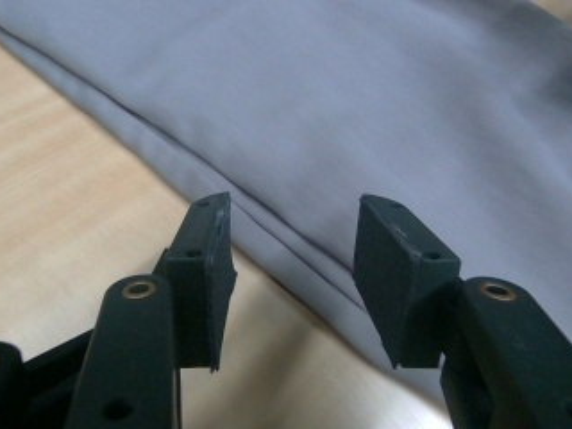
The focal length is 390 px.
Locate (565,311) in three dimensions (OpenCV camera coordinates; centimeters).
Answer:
(7.1, 2.5, 10.4)

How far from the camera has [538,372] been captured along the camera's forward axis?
0.05 m

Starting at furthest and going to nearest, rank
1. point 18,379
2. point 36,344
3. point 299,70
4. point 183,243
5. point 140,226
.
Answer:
point 299,70
point 140,226
point 36,344
point 183,243
point 18,379

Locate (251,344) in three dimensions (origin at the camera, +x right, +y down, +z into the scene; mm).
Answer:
(-11, 39, 118)

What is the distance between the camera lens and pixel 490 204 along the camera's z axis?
0.398 feet

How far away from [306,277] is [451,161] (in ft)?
0.20

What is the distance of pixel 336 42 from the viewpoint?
16.6 centimetres

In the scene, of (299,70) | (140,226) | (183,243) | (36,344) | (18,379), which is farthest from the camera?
(299,70)

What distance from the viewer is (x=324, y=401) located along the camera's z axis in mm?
112

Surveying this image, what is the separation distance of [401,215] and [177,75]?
12.6cm

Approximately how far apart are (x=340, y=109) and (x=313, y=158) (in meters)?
0.03

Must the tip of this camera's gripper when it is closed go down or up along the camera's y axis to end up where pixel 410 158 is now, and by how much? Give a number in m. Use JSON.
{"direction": "up", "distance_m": 0.026}

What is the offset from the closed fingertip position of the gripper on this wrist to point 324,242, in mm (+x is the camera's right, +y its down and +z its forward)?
(11, 2, 19)

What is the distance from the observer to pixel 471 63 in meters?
0.17

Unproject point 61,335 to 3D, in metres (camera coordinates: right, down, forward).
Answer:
(-0.069, 0.037, 0.114)

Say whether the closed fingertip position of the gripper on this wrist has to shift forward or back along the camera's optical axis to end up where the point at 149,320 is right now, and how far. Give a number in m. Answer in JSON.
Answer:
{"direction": "back", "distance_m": 0.053}

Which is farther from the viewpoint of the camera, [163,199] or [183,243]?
[163,199]

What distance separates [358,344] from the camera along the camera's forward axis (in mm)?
119

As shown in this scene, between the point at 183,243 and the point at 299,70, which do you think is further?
the point at 299,70

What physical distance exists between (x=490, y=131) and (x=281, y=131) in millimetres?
75

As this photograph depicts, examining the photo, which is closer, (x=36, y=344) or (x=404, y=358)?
(x=404, y=358)

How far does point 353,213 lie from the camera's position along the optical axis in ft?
0.40

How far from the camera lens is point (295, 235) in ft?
0.44

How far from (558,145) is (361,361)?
10.7 centimetres

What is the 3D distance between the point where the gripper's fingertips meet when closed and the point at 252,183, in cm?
3.0

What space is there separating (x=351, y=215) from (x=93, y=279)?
87 millimetres

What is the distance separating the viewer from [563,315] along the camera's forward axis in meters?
0.10
